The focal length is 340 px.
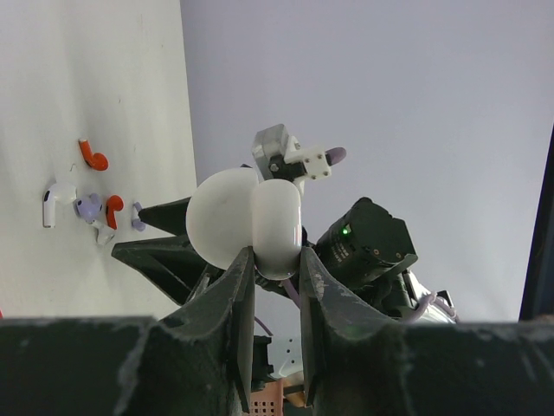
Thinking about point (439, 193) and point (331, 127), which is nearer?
point (331, 127)

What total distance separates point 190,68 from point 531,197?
0.955 m

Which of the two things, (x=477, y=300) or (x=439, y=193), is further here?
(x=477, y=300)

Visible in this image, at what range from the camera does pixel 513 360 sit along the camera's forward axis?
0.032m

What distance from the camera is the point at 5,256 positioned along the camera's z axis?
18.1cm

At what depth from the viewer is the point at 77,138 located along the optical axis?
0.857 ft

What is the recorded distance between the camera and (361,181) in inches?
34.26

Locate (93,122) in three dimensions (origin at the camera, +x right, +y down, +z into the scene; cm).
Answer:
(-16.4, -7.3, 29.0)

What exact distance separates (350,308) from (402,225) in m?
0.209

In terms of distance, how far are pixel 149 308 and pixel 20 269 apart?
23.3cm

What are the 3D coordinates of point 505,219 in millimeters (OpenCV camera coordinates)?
(623, 34, 933)

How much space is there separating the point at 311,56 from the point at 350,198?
35.7cm

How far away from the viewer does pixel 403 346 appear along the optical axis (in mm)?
33

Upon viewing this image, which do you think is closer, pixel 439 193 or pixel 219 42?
pixel 219 42

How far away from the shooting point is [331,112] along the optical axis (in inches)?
32.21

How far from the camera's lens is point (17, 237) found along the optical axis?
191mm

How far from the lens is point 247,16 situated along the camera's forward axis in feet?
2.459
